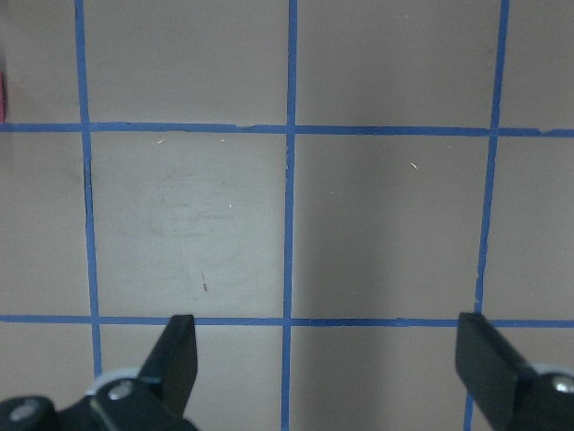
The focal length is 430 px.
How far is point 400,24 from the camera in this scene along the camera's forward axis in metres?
0.49

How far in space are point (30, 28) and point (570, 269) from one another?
0.70 m

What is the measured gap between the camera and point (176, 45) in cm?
49.6

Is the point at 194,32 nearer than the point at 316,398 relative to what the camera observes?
Yes

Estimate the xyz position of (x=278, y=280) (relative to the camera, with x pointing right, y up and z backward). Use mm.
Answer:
(-11, -81, -538)

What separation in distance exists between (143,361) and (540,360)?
1.671ft

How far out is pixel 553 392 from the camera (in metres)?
0.09

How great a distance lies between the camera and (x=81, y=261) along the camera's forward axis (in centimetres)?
53.5

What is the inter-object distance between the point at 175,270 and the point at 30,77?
0.28 m

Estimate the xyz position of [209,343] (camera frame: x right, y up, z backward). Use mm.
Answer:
(-98, -162, -551)

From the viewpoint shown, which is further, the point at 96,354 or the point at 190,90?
the point at 96,354

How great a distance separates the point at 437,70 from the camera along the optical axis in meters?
0.50

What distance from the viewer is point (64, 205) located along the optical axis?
52.5cm

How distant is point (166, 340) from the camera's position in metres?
0.12

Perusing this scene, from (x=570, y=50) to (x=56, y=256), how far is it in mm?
657

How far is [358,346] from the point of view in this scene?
0.55 meters

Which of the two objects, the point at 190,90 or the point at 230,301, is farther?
the point at 230,301

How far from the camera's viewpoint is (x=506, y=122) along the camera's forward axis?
0.51 meters

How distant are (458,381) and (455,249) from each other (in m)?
0.18

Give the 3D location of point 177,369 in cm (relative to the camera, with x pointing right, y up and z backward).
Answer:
(-3.1, -4.4, -12.4)

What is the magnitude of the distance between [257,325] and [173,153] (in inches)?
9.24
